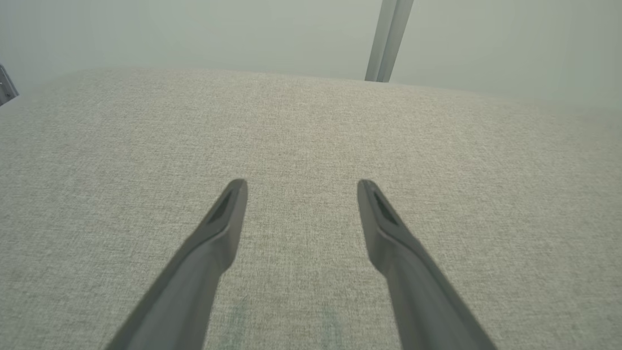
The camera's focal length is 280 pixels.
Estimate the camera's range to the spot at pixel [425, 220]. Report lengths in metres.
It's about 0.201 m away.
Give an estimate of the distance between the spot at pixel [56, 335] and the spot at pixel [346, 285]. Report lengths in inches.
Close to 6.0 in.
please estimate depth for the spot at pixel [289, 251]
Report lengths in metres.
I'd estimate 0.173 m.
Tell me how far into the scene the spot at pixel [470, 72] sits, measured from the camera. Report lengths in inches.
28.3 in from the camera.
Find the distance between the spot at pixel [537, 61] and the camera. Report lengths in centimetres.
Looks like 69.5 cm.
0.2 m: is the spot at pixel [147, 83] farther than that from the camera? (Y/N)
Y
